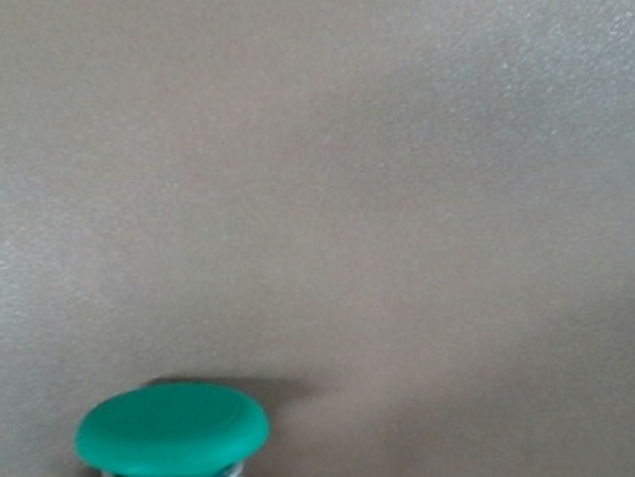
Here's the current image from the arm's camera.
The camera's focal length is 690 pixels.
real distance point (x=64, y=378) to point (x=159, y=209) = 0.045 m
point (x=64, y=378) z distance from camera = 0.153 m
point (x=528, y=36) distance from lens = 0.152 m
